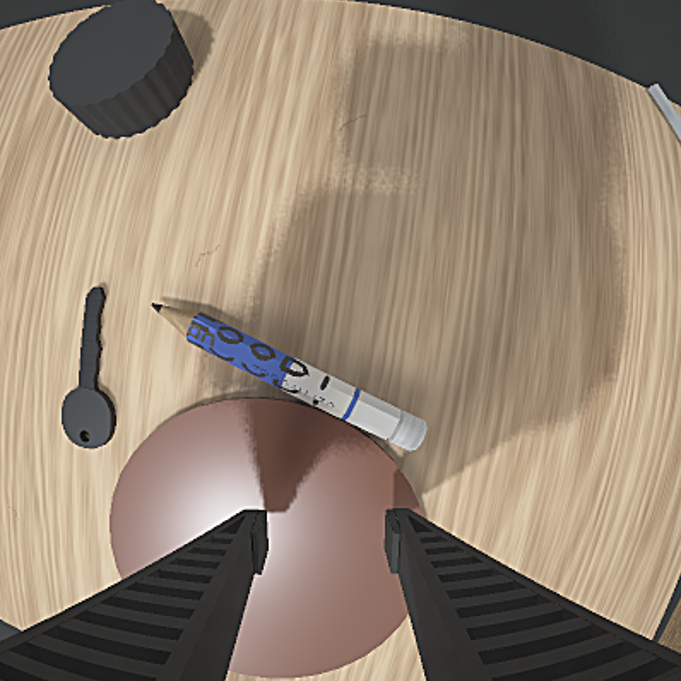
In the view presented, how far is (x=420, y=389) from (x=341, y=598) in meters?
0.071

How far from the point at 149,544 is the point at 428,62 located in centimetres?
18.8

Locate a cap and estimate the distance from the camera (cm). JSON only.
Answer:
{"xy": [122, 69], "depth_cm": 9.9}

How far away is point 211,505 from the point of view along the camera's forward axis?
0.117 metres

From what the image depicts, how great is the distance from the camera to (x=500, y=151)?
126mm

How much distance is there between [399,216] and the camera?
125 millimetres

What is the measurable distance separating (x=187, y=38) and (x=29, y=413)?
0.487ft

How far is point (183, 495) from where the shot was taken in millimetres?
117

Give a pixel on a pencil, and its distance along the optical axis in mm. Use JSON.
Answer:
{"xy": [296, 377], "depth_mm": 114}

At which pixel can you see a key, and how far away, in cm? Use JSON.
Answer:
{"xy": [88, 397], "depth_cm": 11.7}

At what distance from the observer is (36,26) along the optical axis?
12.3 cm

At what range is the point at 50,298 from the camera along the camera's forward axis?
12.1cm

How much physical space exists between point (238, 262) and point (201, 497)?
7.1 cm

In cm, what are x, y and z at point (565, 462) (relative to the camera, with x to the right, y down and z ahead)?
(7.5, 4.0, 12.4)

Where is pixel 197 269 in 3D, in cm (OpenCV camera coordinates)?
(-4.3, -2.2, 12.3)

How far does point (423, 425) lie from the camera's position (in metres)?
0.116

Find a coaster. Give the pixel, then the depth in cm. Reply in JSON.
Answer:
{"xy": [312, 524], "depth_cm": 11.8}

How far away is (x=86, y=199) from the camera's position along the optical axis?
0.400ft
